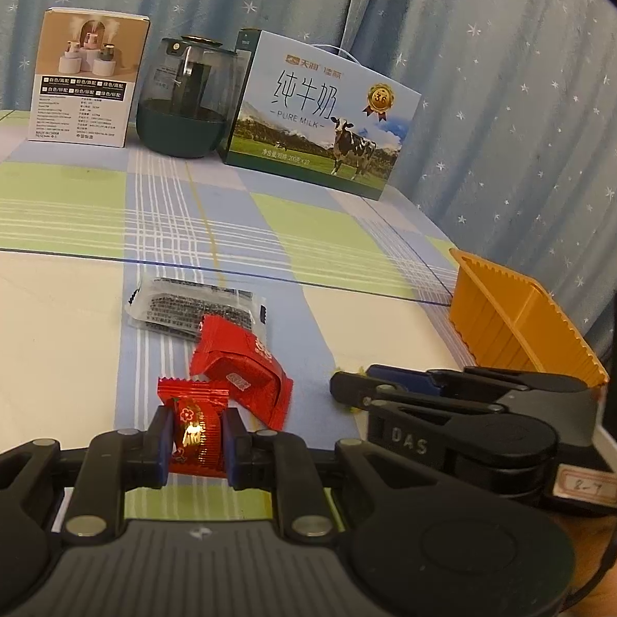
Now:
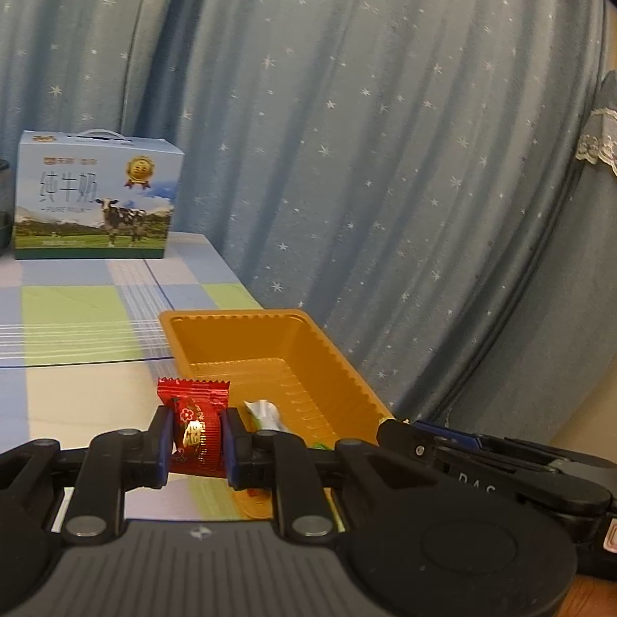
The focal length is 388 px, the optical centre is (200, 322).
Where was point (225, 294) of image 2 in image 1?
[447, 251]
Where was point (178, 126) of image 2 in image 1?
[391, 70]
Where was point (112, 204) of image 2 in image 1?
[346, 127]
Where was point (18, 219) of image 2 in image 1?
[242, 117]
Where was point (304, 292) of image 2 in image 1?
hidden
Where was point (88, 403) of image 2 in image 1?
[386, 340]
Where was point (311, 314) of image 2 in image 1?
hidden
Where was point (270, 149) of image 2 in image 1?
[469, 117]
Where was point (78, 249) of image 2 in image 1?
[300, 169]
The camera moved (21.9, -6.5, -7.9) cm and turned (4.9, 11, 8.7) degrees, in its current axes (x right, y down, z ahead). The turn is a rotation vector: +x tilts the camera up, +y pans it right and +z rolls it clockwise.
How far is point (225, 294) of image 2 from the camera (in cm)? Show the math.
Same point in image 1: (447, 251)
Lens distortion: too large to triangulate
Depth by eye ≈ 65.7 cm
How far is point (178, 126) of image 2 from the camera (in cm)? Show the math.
Same point in image 1: (391, 70)
Lens distortion: too large to triangulate
Depth by eye ≈ 72.7 cm
